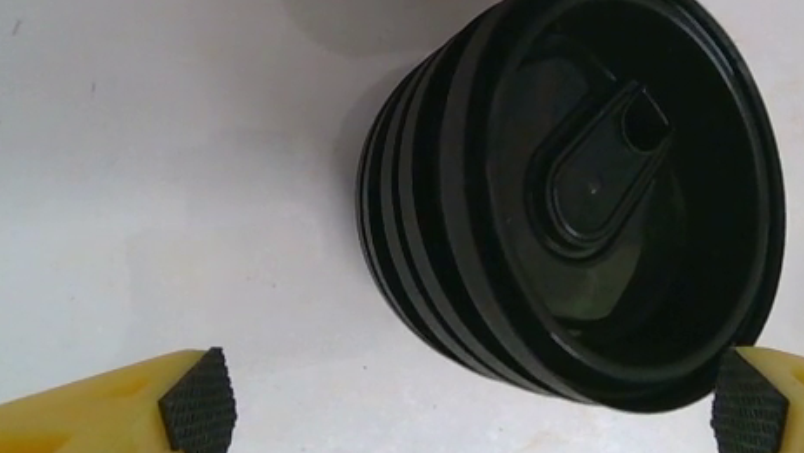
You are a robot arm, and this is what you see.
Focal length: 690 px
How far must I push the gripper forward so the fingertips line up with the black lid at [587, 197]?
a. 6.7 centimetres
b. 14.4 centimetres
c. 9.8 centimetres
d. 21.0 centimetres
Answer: a. 6.7 centimetres
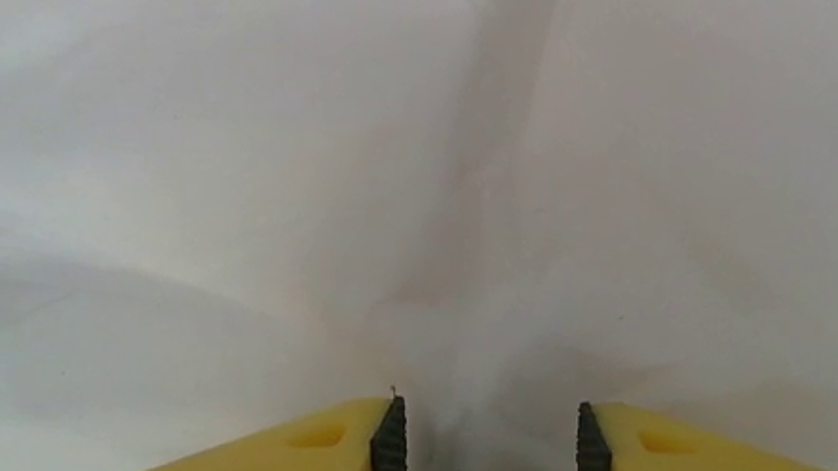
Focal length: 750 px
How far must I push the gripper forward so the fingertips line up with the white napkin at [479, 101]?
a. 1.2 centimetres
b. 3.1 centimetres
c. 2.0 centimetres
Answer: b. 3.1 centimetres
